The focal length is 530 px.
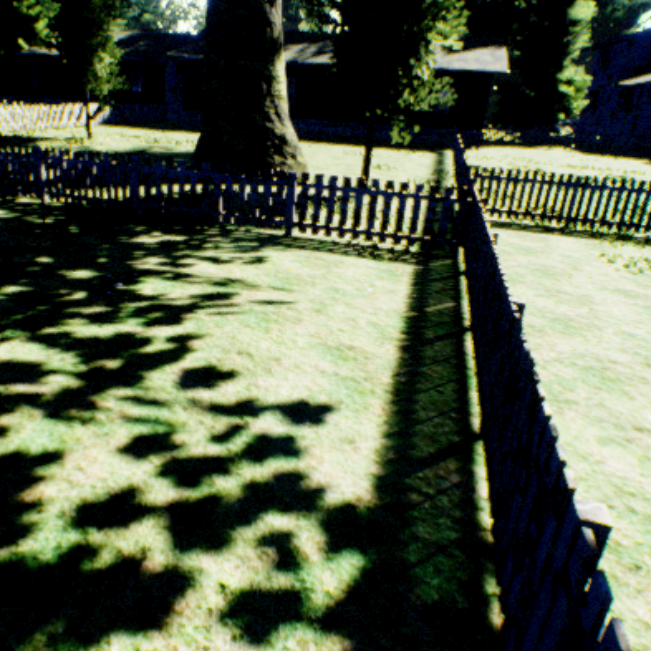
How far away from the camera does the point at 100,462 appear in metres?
4.06

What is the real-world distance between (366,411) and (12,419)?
3198 millimetres

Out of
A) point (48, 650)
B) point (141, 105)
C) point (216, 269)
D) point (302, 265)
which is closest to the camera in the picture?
point (48, 650)

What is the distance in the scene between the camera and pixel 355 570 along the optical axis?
346cm

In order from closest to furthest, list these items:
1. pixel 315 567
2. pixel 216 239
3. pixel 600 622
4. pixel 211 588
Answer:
pixel 600 622, pixel 211 588, pixel 315 567, pixel 216 239

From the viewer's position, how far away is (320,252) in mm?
9973

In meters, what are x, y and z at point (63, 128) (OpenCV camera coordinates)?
(-15.64, -11.75, 29.69)

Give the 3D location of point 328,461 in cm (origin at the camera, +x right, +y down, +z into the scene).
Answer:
(1, 111, 442)

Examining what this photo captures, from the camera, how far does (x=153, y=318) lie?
6.58 metres

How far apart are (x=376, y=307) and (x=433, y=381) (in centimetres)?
207

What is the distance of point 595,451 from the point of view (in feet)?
16.3

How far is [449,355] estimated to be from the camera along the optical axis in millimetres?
6463

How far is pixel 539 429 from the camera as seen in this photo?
300 centimetres

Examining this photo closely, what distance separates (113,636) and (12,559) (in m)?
0.90

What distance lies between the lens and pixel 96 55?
22.6 meters

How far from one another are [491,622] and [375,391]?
2.52 m

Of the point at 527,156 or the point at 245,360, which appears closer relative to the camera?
the point at 245,360

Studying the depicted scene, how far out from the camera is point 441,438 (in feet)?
16.1

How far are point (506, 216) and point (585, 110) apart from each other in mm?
48660

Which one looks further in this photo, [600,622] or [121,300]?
[121,300]

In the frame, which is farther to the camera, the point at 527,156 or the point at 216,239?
the point at 527,156

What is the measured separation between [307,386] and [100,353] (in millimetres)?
2311

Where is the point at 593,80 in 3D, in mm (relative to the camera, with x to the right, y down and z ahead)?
(25375, -23550, 52621)
